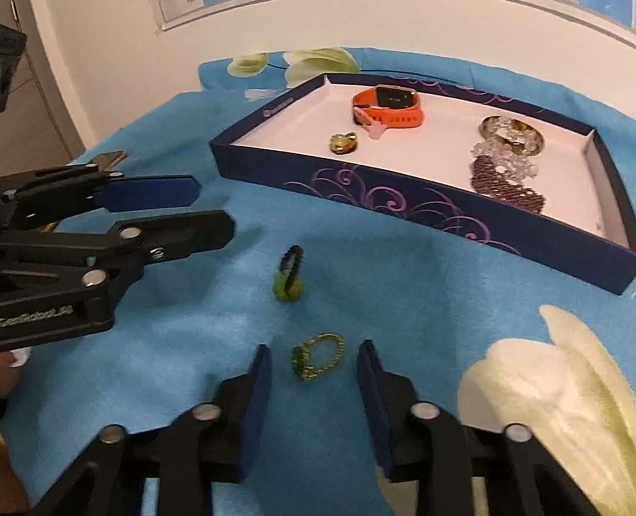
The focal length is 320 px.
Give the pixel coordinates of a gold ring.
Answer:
[318, 357]

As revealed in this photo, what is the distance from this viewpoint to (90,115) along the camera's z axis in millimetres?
903

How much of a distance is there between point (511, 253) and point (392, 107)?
0.204 metres

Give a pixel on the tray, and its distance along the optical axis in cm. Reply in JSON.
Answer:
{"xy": [415, 207], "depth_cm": 16.7}

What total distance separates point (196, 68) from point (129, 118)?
1.383ft

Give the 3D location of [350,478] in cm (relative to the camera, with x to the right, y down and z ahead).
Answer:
(1.2, 7.7, 9.2)

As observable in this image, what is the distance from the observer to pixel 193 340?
0.457 ft

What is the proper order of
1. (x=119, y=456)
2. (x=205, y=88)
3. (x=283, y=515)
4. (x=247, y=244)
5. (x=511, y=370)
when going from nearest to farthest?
(x=119, y=456), (x=283, y=515), (x=511, y=370), (x=247, y=244), (x=205, y=88)

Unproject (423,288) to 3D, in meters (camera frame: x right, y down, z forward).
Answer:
(0.050, 0.014, 0.145)

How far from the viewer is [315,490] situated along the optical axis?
0.294 ft

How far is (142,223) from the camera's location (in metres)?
0.108

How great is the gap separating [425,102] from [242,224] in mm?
224

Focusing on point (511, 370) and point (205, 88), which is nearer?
point (511, 370)

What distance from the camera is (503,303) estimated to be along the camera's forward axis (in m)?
0.132

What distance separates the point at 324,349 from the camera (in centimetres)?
13.0

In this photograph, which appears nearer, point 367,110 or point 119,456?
point 119,456

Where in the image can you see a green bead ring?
(288, 278)

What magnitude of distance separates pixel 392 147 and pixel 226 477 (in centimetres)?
23.9

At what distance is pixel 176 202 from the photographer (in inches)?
6.48

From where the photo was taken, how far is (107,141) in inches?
14.91
